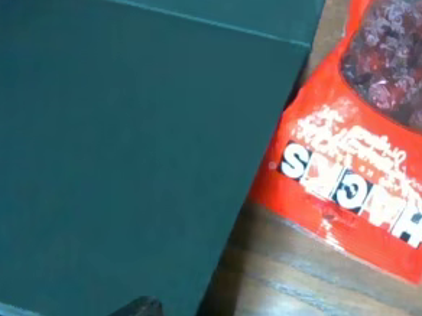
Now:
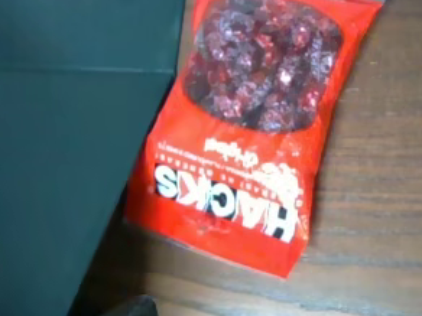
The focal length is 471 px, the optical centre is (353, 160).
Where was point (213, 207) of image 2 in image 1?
[339, 196]
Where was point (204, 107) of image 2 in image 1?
[359, 93]
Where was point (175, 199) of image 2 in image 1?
[298, 181]
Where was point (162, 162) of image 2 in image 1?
[297, 140]
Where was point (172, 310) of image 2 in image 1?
[270, 295]
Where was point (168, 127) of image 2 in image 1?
[313, 105]
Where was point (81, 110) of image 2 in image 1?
[210, 67]
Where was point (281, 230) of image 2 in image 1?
[408, 233]
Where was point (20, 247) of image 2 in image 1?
[150, 204]
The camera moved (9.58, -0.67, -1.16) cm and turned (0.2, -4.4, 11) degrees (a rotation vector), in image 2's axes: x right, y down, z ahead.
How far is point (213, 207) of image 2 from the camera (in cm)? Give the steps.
Same point in image 1: (339, 196)
Lens distortion: small
With the camera's turn undone = (339, 196) rotated by (-0.2, 4.4, -11) degrees = (382, 196)
Parallax in x = 382 - 213 = 169 px
Pixels from centre = 382 - 353 = 29 px
Depth = (focal length * move right - pixels from centre * move ahead) / parallax = (471 * 9.58 - 29 * (-1.16)) / 169 = (4512.18 - (-33.64)) / 169 = 4545.82 / 169 = 26.9 cm
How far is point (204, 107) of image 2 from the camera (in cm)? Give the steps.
Same point in image 1: (359, 93)
Lens distortion: small
With the camera's turn undone = (359, 93) rotated by (-0.2, 4.4, -11) degrees = (382, 91)
Parallax in x = 382 - 204 = 178 px
Pixels from centre = 382 - 353 = 29 px
Depth = (focal length * move right - pixels from centre * move ahead) / parallax = (471 * 9.58 - 29 * (-1.16)) / 178 = (4512.18 - (-33.64)) / 178 = 4545.82 / 178 = 25.5 cm
